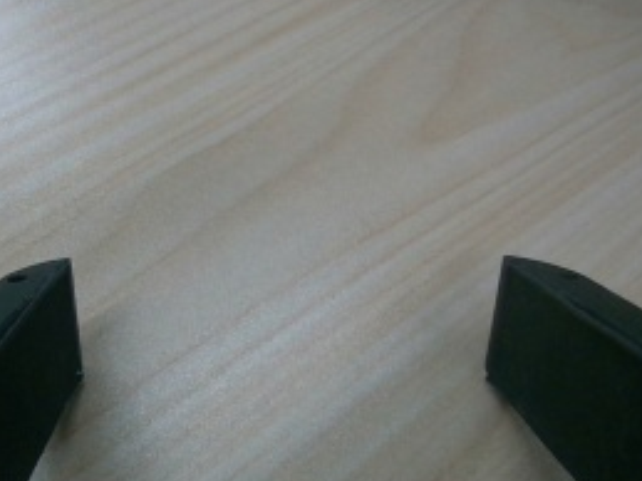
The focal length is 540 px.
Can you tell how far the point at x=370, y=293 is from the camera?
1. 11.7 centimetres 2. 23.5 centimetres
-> 1
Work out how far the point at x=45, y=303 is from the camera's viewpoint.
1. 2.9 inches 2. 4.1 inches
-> 1
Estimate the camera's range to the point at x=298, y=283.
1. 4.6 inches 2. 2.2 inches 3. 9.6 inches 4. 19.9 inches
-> 1
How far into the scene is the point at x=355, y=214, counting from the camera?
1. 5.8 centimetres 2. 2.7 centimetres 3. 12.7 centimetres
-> 3
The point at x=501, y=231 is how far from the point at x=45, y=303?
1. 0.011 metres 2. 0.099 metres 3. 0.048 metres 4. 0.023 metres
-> 2
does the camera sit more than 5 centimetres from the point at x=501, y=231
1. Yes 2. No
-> 1
